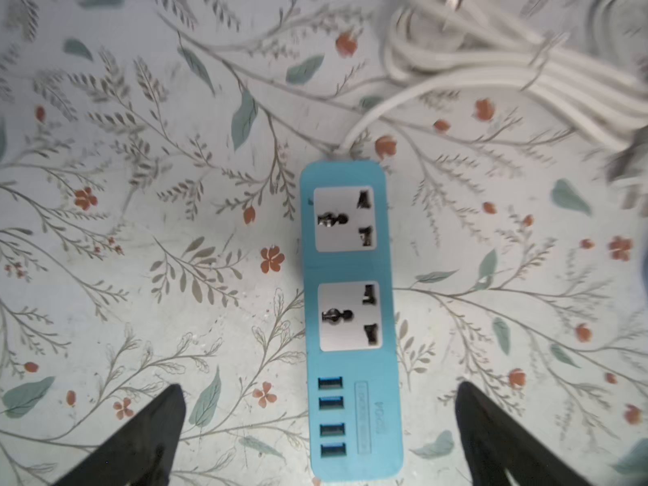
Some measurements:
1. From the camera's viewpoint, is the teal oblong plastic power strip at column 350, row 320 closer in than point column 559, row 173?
yes
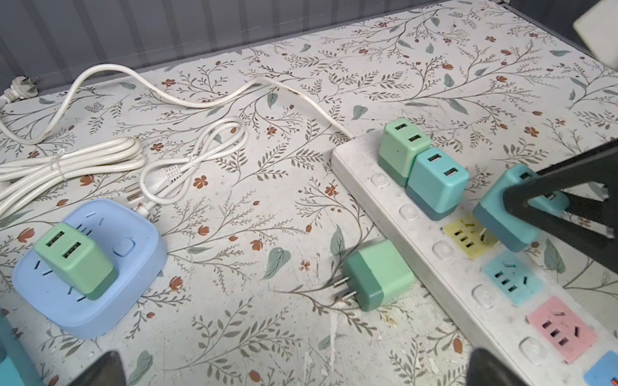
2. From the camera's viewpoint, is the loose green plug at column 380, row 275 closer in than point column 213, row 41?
yes
